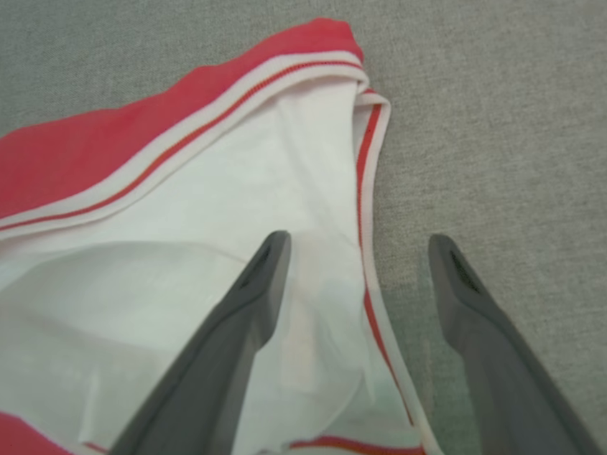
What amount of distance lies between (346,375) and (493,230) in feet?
0.23

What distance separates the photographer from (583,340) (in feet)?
0.34

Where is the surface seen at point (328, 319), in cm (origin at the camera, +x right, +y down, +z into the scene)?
(0.8, 3.0, 11.6)

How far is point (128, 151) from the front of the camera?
0.497 ft

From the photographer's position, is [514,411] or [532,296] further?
[532,296]

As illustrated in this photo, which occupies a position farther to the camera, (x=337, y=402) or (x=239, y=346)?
(x=337, y=402)

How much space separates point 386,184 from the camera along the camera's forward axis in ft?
0.43

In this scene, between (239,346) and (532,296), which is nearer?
(239,346)

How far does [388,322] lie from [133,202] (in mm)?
106

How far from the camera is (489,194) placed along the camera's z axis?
0.12 m

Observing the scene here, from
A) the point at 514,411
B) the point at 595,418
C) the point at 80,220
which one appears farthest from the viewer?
the point at 80,220

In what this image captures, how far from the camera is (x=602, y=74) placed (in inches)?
4.71

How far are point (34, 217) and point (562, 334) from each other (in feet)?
0.66

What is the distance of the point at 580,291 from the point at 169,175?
0.506 ft

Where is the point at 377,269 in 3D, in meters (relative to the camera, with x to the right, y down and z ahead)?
(0.026, 0.015, 0.123)

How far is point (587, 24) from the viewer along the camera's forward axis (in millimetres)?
126

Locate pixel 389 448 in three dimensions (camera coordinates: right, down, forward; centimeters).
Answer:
(2.7, 7.0, 10.8)

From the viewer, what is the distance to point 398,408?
0.11 metres

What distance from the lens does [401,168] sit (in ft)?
0.43

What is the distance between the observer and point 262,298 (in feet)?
0.27

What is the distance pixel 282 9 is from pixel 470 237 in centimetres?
13.6

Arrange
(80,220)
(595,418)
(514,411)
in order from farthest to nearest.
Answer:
1. (80,220)
2. (595,418)
3. (514,411)

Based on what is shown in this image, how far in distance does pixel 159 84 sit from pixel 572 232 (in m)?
0.18
